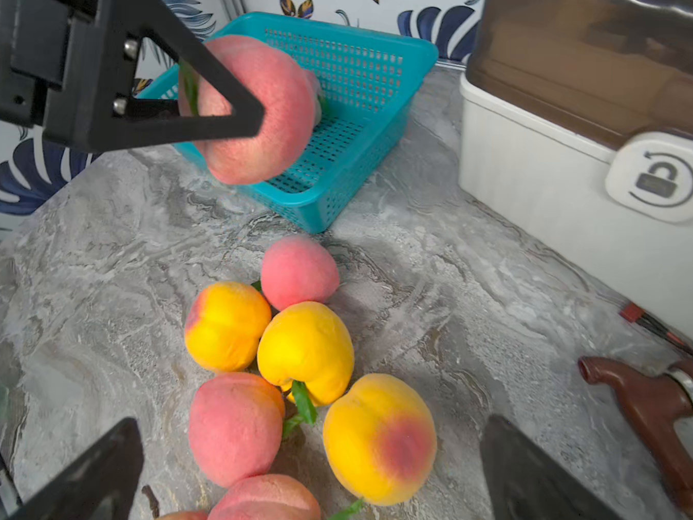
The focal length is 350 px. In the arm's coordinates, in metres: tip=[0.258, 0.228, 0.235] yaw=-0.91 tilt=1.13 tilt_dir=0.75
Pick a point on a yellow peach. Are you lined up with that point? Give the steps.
Yellow peach: at (379, 441)
Going straight down, the gripper lands at: (365, 488)
Offset right in the image ≈ 0.013 m
Offset up in the image ≈ 0.023 m
Image right, in the arm's axes = (cos(yaw), sin(yaw)) = (cos(-0.91), sin(-0.91)) = (0.614, -0.790)
Image up, in the arm's axes = (-sin(yaw), cos(yaw)) = (0.790, 0.614)
Move = offset right * image right + offset up * image up = 0.013 * (0.614, -0.790) + 0.023 * (0.790, 0.614) = (0.026, 0.004) m
Target = tip + move = (0.258, 0.228) + (0.026, 0.004) = (0.284, 0.232) m
Length of the move = sqrt(0.026^2 + 0.004^2) = 0.026 m
Lined up (within 0.02 m)? 0.026 >= 0.02, so no
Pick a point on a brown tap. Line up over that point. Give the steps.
Brown tap: at (669, 409)
Going straight down, the gripper lands at: (365, 488)
Offset right in the image ≈ 0.212 m
Offset up in the image ≈ 0.043 m
Image right, in the arm's axes = (cos(yaw), sin(yaw)) = (cos(-0.91), sin(-0.91)) = (0.614, -0.790)
Image up, in the arm's axes = (-sin(yaw), cos(yaw)) = (0.790, 0.614)
Move = offset right * image right + offset up * image up = 0.212 * (0.614, -0.790) + 0.043 * (0.790, 0.614) = (0.164, -0.141) m
Target = tip + move = (0.258, 0.228) + (0.164, -0.141) = (0.422, 0.087) m
Length of the move = sqrt(0.164^2 + (-0.141)^2) = 0.216 m
Lined up before the move (within 0.02 m)? 0.216 >= 0.02, so no
